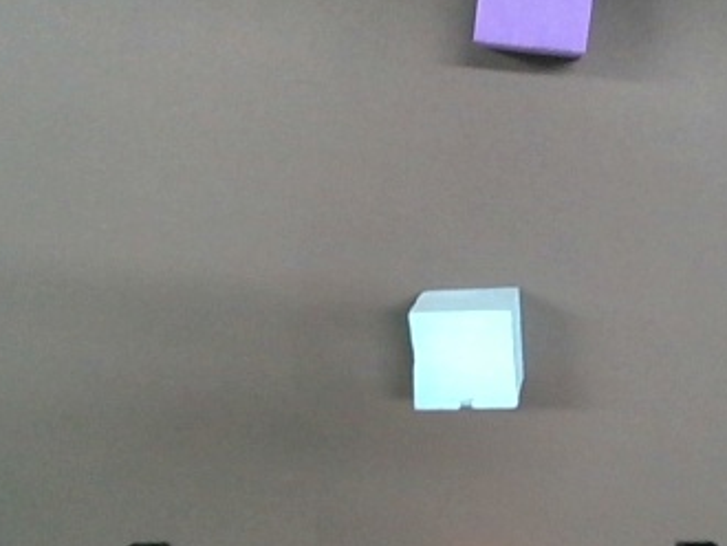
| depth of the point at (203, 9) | 551 mm |
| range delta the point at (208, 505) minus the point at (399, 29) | 89 mm |
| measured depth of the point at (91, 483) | 631 mm |
